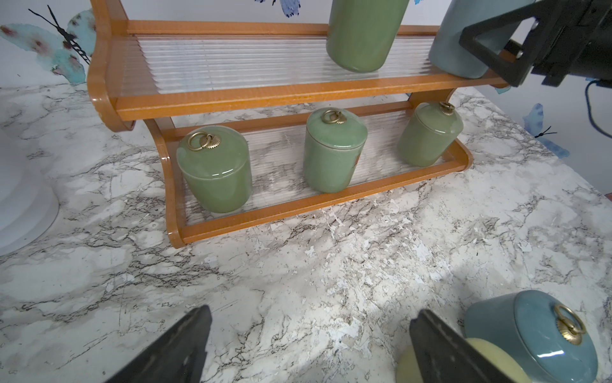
Would the hand remain short of the blue canister @ (526, 322) following a 1 in forward move along its axis? True or false?
=> true
What offset, measured in the gripper's frame, separates the fingertips from the green canister @ (213, 158) (inches)?
=> left: 3.9 in / up: 0.7 in / forward: 6.1 in
What's the left-right separation from the fingertips to the blue canister @ (526, 322) (inches)?
=> right: 8.2 in
The distance from the gripper fingertips to the yellow-green canister @ (434, 128) is what (inches)?
=> ~12.9 in
In the wrist camera, up or down from the end effector centerline, how far is the blue canister @ (526, 322) (inches)?
=> down: 4.2 in
